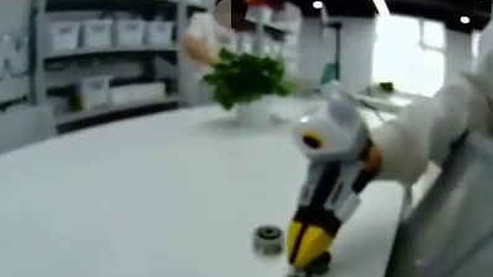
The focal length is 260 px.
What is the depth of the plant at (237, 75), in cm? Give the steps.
True size ≈ 29.0 cm
Edge pixels: (208, 83), (283, 65)
Size in the image = sqrt((283 - 208)^2 + (83 - 65)^2) = 77 px
Distance from the camera = focal length * true size / size in the image = 260 * 29.0 / 77 = 97.9 cm
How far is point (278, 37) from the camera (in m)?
3.984
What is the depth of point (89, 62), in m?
2.251
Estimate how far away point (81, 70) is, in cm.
222.3
